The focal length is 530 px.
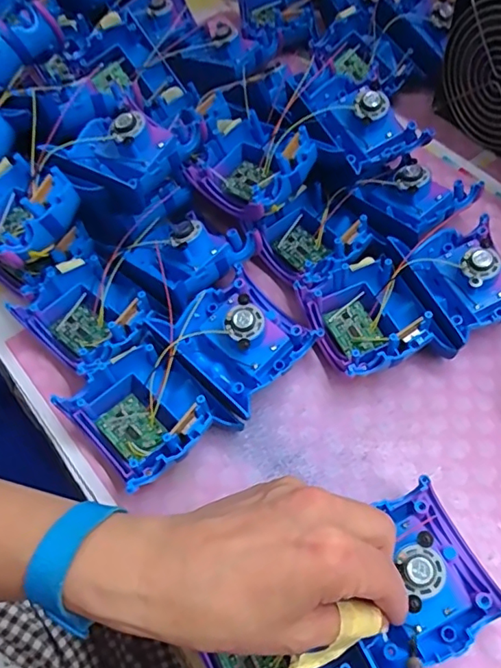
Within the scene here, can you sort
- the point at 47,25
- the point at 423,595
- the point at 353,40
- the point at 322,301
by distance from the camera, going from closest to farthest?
the point at 423,595, the point at 322,301, the point at 47,25, the point at 353,40

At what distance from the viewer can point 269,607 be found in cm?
19.8

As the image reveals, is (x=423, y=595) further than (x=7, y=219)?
No

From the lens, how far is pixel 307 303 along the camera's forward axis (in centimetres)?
37.7

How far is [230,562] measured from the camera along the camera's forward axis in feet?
0.676

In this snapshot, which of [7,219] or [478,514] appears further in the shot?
[7,219]

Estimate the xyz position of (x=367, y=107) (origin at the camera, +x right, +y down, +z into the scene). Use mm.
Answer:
(89, -169, 412)

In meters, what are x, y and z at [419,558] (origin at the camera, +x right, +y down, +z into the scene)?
(0.086, 0.115, 0.258)

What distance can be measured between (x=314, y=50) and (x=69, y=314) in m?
0.333

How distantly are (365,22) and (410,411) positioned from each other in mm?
390

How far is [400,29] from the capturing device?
1.707ft

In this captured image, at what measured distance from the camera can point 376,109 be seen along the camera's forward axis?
41.3 cm

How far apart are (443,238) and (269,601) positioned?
0.299 m

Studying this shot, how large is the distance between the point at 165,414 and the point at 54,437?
3.20 inches

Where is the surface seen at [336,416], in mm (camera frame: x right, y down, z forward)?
(58, 57, 351)

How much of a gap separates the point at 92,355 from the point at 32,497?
11.3 centimetres

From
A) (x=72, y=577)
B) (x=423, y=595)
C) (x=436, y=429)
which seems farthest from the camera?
(x=436, y=429)

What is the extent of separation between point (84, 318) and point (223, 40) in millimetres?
319

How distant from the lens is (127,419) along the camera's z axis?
0.338 metres

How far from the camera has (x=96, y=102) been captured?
0.429 m

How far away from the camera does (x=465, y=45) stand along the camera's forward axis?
453mm

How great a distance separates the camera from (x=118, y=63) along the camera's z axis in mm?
514

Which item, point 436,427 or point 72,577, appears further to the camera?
point 436,427
